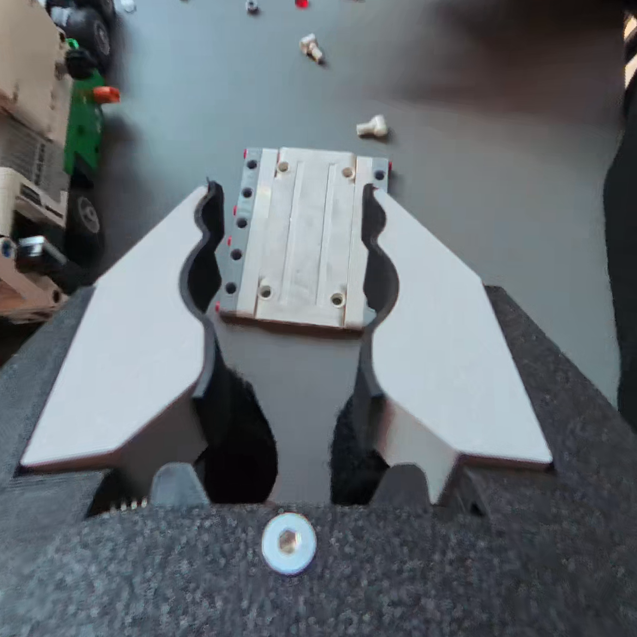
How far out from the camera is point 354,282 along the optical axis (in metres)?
0.199

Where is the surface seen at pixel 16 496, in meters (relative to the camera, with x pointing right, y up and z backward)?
(-0.040, -0.022, -0.061)

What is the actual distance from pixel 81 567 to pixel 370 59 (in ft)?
0.839

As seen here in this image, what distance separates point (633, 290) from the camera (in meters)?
0.197

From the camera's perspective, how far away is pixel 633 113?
0.211 m

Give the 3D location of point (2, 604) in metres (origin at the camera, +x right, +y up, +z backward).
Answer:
(-0.033, -0.028, -0.050)

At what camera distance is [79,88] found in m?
0.183

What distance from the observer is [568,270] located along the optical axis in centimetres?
21.0

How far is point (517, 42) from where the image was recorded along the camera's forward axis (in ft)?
0.766

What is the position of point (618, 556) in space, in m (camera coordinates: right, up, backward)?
(0.035, -0.027, -0.060)

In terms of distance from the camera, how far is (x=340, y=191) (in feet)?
0.678

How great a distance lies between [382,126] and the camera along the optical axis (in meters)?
0.214

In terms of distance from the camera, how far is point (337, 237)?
203 mm

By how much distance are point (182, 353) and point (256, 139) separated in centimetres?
17.3
